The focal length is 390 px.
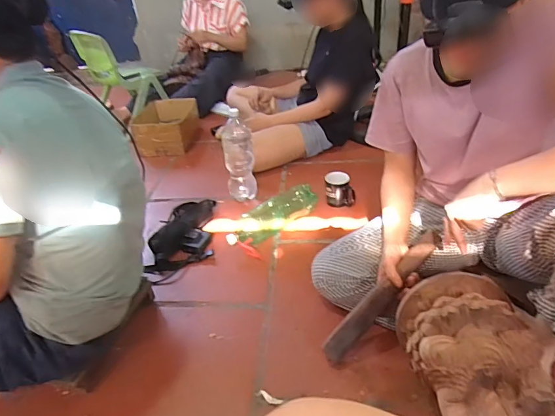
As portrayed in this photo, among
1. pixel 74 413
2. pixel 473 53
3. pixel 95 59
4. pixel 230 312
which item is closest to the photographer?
pixel 473 53

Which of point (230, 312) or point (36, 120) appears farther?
point (230, 312)

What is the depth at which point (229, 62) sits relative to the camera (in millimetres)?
2357

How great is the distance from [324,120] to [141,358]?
1144 mm

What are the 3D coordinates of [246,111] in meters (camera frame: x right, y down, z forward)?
(-0.148, -0.458, 1.866)

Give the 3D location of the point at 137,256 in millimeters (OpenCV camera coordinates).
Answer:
(-319, 109, 895)

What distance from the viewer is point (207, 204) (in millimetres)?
1338

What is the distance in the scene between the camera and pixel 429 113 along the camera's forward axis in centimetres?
84.9

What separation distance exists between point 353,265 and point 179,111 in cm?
135.8

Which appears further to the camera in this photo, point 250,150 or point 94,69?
point 94,69

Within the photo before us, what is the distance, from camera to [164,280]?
1127 millimetres

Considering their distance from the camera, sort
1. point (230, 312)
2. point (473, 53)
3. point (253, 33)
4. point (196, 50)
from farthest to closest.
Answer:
point (253, 33)
point (196, 50)
point (230, 312)
point (473, 53)

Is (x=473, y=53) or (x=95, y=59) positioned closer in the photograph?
(x=473, y=53)

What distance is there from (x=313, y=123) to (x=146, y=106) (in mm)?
926

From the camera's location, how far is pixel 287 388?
845mm

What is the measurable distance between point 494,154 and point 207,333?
75.8cm

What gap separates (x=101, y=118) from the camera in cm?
82.0

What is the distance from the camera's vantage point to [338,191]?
52.38 inches

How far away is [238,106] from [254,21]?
3.686 ft

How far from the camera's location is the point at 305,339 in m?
0.921

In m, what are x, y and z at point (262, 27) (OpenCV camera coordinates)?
(-0.105, -1.226, 2.677)

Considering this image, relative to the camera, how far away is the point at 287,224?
129.6cm

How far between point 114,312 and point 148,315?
0.210 m
